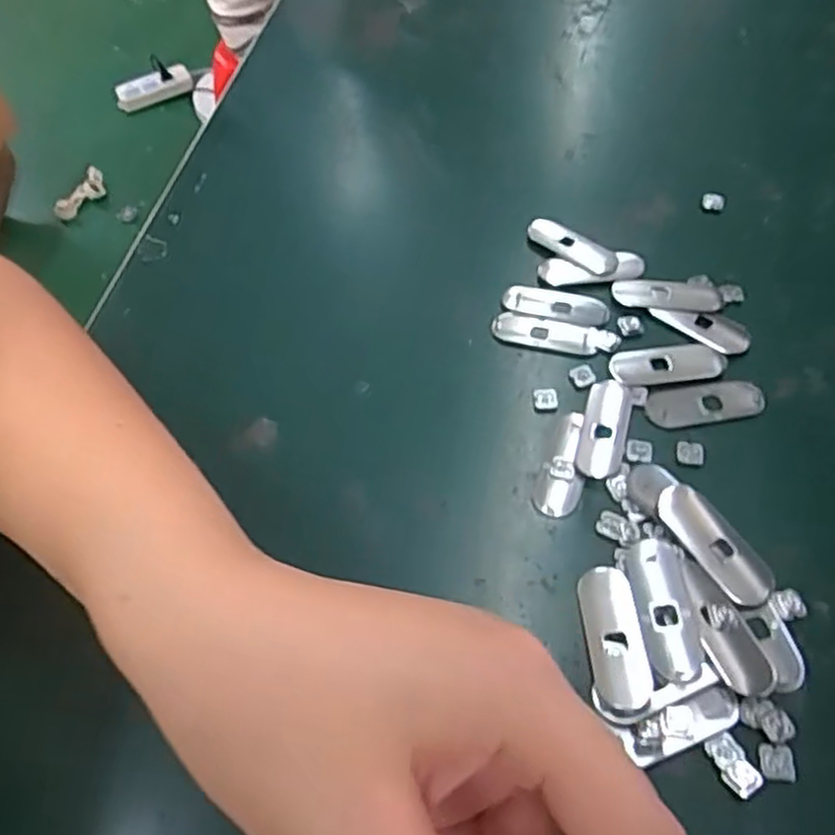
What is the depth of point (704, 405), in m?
0.32
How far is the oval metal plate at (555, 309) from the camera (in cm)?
35.7
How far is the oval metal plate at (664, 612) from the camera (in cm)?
26.7
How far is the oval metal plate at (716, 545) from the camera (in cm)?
28.0
